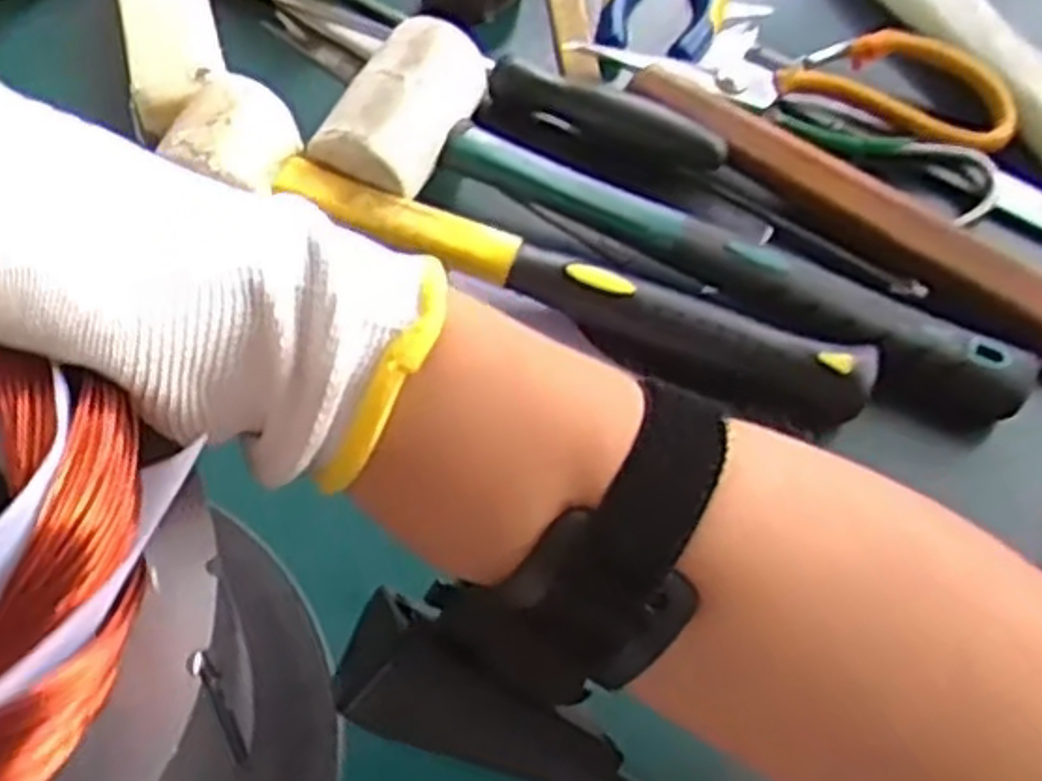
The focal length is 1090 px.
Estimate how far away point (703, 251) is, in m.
0.402
